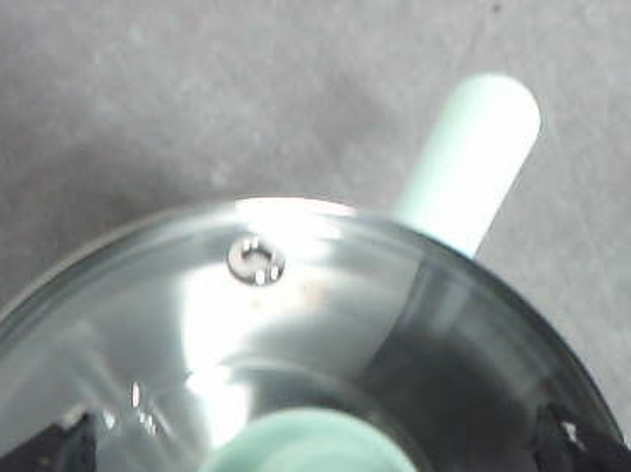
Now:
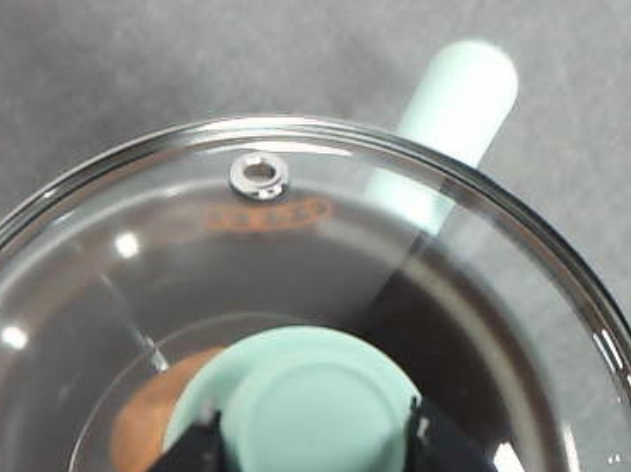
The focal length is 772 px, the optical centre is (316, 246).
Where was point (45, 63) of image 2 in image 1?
[18, 85]
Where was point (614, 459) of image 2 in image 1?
out of view
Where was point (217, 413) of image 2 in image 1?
moved
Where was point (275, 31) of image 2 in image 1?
[264, 65]
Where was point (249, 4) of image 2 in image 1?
[238, 36]
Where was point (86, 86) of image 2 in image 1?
[62, 110]
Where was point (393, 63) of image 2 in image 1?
[384, 104]
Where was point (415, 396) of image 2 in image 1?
moved
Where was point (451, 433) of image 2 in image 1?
on the gripper
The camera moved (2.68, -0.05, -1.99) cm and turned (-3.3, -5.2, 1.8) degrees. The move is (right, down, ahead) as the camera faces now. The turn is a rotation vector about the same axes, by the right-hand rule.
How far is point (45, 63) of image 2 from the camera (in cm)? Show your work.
Same point in image 1: (18, 85)
Lens distortion: small
With the camera's turn undone = (18, 85) rotated by (3.3, 5.2, -1.8) degrees = (87, 52)
Disparity in x = 87 - 45 = 42 px
Pixels from centre = 87 - 316 = -229 px
Depth = (focal length * move right - pixels from centre * move ahead) / disparity = (772 * 2.68 - (-229) * (-1.99)) / 42 = (2068.96 - 455.71) / 42 = 1613.25 / 42 = 38.4 cm
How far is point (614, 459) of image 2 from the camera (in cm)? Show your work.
Same point in image 1: out of view, so can't triangulate
Estimated depth: about 16.7 cm
